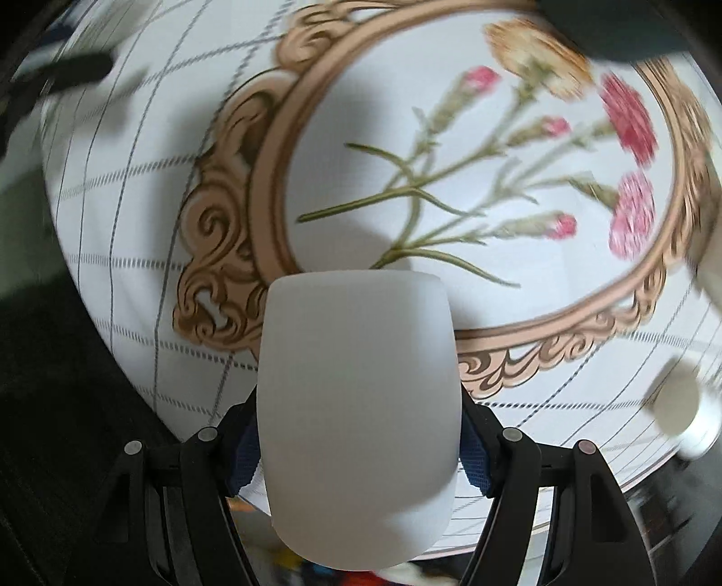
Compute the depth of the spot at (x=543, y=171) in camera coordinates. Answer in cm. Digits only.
8.4
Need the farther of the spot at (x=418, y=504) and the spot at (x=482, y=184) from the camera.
spot at (x=482, y=184)
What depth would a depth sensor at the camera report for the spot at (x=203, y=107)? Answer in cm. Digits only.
9.2
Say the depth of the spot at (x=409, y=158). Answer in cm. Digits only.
9.3
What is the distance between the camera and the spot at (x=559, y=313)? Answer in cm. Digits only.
10.7
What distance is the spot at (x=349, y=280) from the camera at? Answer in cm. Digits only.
8.8
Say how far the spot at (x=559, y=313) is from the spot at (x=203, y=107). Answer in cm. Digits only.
19.7
